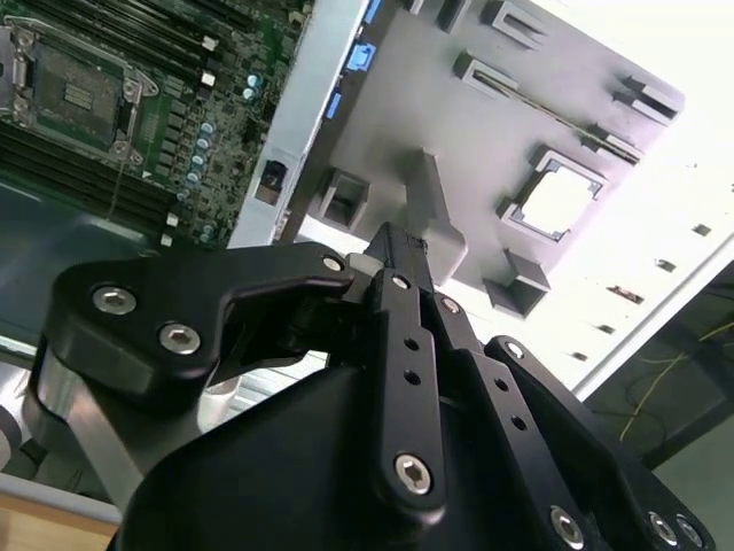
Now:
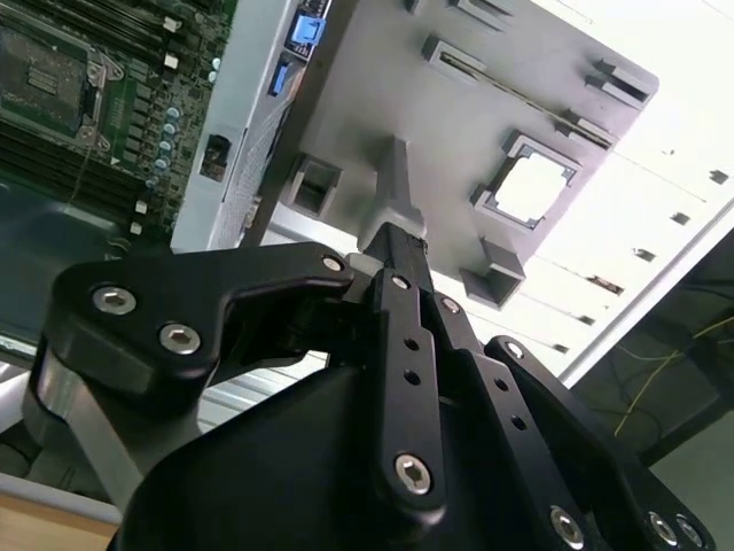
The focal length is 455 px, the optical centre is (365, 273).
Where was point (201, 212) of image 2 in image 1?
[254, 235]
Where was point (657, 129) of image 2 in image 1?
[682, 143]
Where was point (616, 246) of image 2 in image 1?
[638, 256]
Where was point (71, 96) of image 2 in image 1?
[106, 112]
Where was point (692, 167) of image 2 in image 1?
[715, 180]
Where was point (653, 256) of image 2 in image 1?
[673, 267]
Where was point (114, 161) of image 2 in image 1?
[145, 174]
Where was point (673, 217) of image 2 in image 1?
[695, 229]
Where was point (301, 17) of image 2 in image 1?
[356, 46]
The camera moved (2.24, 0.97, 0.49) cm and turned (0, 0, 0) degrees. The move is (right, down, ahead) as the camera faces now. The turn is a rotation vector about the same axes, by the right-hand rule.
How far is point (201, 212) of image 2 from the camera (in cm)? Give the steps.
Same point in image 1: (254, 235)
Lens distortion: small
Without the rotation = (254, 235) rotated by (0, 0, 0) degrees = (254, 235)
Disparity in x = 254 - 201 = 53 px
Pixels from centre = 254 - 365 = -111 px
Depth = (focal length * move right - pixels from centre * move ahead) / disparity = (455 * 2.24 - (-111) * 0.49) / 53 = (1019.2 - (-54.39)) / 53 = 1073.59 / 53 = 20.3 cm
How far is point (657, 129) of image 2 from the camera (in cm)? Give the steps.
Same point in image 1: (682, 143)
Lens distortion: small
Without the rotation = (682, 143) rotated by (0, 0, 0) degrees = (682, 143)
Disparity in x = 682 - 657 = 25 px
Pixels from centre = 682 - 365 = 317 px
Depth = (focal length * move right - pixels from centre * move ahead) / disparity = (455 * 2.24 - 317 * 0.49) / 25 = (1019.2 - 155.33) / 25 = 863.87 / 25 = 34.6 cm
